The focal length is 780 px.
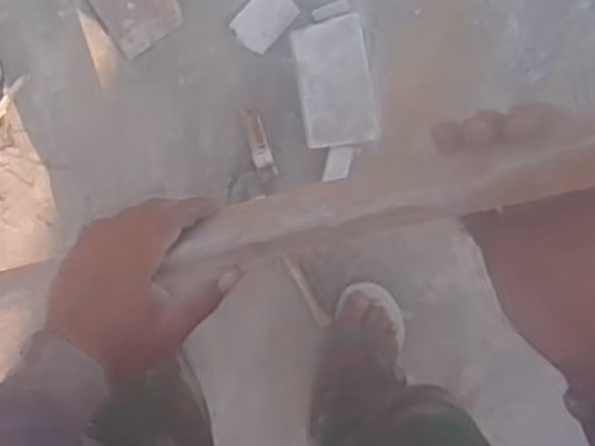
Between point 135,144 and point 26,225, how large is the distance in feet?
0.797

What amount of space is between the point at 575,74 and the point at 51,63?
84.8 centimetres

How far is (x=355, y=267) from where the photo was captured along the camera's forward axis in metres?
1.356

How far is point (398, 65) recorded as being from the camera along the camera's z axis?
4.189 ft

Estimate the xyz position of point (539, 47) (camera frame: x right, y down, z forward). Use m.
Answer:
(0.380, -0.284, 1.289)

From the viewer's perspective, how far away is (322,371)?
1.362 metres

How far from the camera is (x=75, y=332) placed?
52.2 centimetres

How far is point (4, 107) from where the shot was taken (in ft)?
4.098

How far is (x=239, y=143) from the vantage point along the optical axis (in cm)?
127.7

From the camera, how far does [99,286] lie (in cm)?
53.1

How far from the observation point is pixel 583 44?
128.8 cm

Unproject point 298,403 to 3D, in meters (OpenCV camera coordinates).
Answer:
(-0.005, 0.293, 1.361)

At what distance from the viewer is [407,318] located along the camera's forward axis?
4.506 feet

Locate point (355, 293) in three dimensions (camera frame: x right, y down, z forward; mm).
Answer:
(89, 113, 1348)

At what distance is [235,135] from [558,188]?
0.899m
